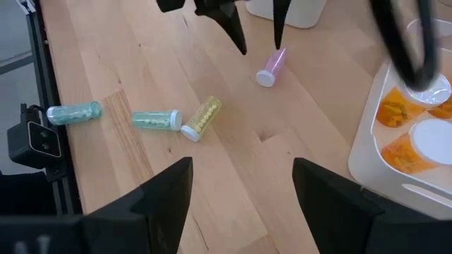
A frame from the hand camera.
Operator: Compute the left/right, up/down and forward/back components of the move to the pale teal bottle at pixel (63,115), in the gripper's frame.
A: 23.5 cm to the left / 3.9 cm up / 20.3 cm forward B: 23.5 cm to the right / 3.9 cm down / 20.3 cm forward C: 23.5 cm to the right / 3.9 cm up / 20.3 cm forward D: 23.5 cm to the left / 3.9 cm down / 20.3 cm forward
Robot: D
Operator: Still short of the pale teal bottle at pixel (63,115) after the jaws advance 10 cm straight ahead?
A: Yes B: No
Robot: A
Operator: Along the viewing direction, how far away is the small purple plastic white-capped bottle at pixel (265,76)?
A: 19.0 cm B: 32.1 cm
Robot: B
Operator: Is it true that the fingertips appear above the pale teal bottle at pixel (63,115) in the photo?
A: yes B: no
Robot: B
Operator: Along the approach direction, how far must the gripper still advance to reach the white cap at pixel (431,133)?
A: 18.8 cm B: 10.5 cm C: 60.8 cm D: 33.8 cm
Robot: B
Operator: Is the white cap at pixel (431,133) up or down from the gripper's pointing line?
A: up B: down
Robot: B
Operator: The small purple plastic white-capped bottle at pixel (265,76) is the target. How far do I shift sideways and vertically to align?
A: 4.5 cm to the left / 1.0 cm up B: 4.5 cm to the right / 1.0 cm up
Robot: B
